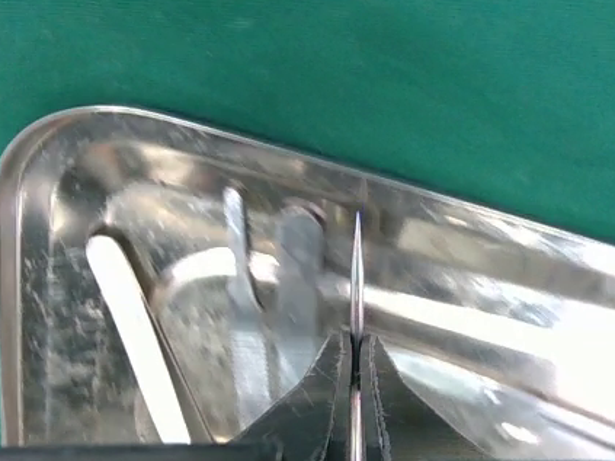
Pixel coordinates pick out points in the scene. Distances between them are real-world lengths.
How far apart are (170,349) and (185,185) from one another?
53 mm

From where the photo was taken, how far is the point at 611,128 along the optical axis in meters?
0.131

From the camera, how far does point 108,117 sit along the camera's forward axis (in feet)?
0.474

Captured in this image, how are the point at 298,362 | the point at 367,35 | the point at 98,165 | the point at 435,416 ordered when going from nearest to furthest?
1. the point at 435,416
2. the point at 367,35
3. the point at 98,165
4. the point at 298,362

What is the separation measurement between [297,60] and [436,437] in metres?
0.090

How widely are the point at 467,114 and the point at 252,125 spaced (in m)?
0.051

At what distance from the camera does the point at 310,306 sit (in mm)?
162

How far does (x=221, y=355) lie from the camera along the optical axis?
17.2 cm

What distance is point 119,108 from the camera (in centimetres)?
14.3

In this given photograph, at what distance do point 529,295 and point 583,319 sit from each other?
0.018m

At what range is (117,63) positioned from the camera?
0.455ft

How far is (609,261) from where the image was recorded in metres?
0.145

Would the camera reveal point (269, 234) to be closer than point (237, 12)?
No

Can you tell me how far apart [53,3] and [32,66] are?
0.051 ft

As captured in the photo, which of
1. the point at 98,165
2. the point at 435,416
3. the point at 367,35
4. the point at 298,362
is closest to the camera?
the point at 435,416

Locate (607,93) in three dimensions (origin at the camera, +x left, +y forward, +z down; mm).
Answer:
(-69, 129, -32)

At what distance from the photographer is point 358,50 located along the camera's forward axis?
13.1 cm

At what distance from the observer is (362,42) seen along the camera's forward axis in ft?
0.428

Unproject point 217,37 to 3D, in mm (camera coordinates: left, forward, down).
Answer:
(20, 134, -43)

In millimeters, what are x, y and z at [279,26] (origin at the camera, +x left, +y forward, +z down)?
(6, 131, -45)

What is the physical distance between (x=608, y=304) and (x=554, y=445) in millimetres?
55

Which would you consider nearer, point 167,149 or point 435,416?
point 435,416

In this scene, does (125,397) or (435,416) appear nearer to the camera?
(435,416)
